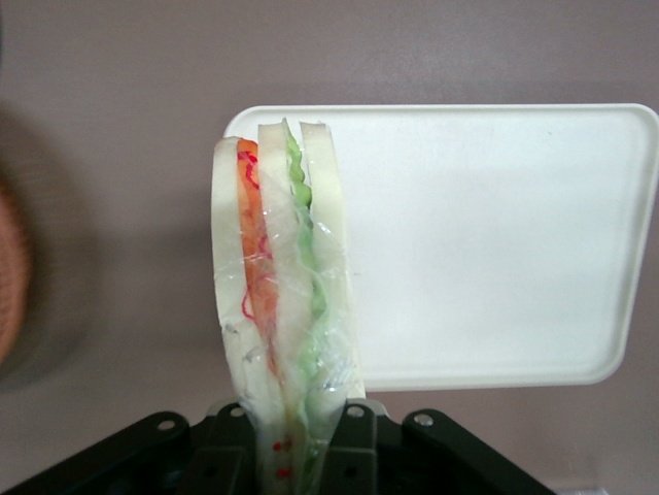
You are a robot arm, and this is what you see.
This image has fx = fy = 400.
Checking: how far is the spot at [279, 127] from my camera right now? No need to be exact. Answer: About 15 cm.
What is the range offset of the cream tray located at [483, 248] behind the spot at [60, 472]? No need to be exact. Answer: About 28 cm.
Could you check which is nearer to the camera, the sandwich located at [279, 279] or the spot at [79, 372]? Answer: The sandwich located at [279, 279].
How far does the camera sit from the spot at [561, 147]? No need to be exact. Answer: About 35 cm.
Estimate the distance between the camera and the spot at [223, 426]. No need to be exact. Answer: About 11 cm.
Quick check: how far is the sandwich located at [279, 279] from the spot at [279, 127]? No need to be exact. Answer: About 6 cm.
